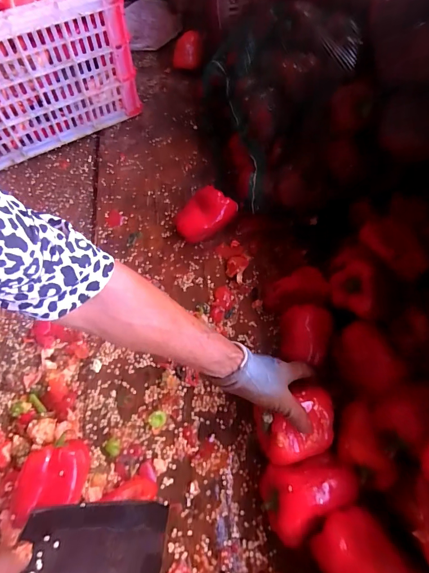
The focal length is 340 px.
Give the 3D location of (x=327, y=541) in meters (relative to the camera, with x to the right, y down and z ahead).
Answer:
(0.125, 0.269, 0.459)

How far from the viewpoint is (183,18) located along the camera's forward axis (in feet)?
3.365

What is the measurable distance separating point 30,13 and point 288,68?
1.507 ft

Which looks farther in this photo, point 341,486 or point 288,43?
point 288,43

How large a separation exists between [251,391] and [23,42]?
2.062 feet

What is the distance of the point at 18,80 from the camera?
0.536 m

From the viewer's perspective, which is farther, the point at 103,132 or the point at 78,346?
the point at 103,132

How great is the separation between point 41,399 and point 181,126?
62.5 centimetres

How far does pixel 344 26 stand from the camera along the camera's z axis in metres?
0.537

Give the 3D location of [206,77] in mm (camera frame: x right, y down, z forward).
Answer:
(-18, -458, 666)

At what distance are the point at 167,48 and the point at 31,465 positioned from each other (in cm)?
85.7

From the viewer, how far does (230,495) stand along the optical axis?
52.4 cm

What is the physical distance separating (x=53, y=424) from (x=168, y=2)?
1.240 meters

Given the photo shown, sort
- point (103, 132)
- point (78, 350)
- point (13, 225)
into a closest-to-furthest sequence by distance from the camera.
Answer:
point (13, 225)
point (78, 350)
point (103, 132)

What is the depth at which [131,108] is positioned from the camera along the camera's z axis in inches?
28.59

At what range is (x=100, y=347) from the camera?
569 millimetres

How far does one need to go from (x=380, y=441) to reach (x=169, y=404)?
0.281 meters

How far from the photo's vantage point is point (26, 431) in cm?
52.1

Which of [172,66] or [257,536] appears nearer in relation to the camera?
[257,536]

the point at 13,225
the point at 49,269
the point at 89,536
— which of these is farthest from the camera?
the point at 89,536

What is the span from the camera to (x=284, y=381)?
1.542 feet

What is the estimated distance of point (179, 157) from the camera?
721 mm

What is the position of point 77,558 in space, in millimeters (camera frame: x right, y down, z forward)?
(-134, 250, 394)
